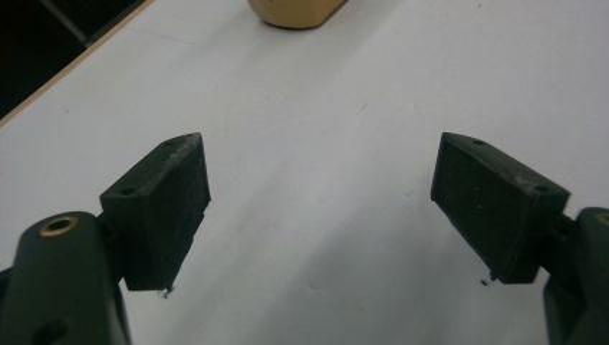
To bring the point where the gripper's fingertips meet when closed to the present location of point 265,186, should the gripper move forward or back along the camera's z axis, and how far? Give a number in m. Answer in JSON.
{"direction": "forward", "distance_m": 0.041}

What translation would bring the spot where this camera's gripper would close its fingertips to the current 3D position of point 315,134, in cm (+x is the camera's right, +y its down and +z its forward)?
(0.1, -1.5, 4.9)

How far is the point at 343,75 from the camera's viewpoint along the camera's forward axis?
175mm

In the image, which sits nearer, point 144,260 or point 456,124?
point 144,260

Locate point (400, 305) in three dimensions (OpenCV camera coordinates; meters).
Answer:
(0.031, 0.043, 0.101)

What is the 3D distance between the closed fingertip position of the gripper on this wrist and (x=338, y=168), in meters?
0.034

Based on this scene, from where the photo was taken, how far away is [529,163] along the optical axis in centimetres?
11.3

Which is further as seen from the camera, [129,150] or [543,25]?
[129,150]

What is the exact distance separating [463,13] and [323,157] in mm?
114

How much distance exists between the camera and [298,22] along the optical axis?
8.20 inches

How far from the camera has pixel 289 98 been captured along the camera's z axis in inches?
7.07

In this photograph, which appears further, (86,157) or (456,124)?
(86,157)

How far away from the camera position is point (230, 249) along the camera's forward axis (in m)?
0.135

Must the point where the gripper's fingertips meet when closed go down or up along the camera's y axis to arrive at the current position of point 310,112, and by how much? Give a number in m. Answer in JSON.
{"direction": "up", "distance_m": 0.027}

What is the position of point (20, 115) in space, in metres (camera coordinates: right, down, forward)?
(-0.282, -0.057, 0.307)

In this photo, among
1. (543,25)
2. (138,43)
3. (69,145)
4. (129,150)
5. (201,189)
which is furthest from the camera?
(138,43)

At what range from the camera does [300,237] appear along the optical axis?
12.7 centimetres

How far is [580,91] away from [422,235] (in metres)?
0.087

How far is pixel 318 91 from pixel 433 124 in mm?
66

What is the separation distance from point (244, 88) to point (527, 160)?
156 millimetres

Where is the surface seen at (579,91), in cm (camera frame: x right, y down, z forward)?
(10.9, -3.2, 12.2)

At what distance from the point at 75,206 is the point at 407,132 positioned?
0.199 meters

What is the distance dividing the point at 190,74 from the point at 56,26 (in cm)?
145.5

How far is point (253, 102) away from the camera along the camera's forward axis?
18.9 cm

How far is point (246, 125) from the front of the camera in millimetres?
179

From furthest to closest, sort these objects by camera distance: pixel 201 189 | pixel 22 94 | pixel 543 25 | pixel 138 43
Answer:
pixel 22 94 > pixel 138 43 > pixel 543 25 > pixel 201 189

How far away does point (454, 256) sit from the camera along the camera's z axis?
104 millimetres
